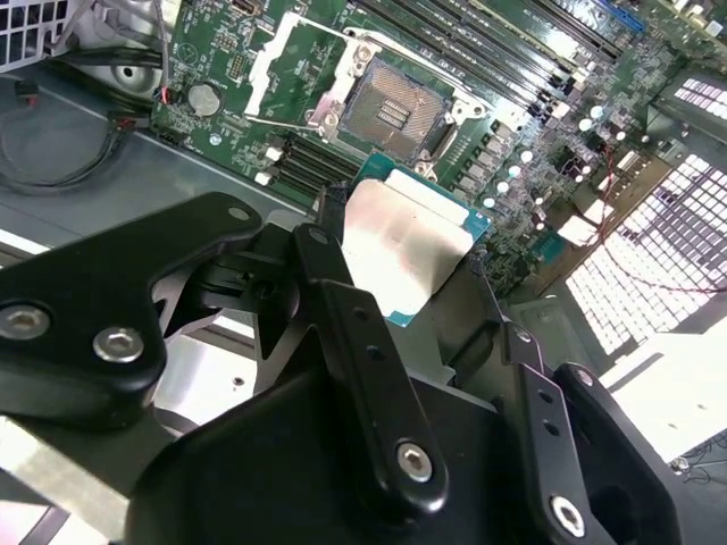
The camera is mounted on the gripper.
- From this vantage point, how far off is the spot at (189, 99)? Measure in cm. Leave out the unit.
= 29.0
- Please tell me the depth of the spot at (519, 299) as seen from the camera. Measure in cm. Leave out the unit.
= 35.7
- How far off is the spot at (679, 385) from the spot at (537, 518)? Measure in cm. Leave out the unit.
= 53.2
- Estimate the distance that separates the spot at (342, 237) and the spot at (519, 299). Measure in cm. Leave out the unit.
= 27.0
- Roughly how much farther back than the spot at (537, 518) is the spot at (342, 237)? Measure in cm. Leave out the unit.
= 5.7
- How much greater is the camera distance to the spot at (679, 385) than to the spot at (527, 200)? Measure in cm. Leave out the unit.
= 15.2
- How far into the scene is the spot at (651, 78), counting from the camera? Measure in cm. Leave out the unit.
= 28.0
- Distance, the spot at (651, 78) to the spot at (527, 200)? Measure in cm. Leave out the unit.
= 10.5
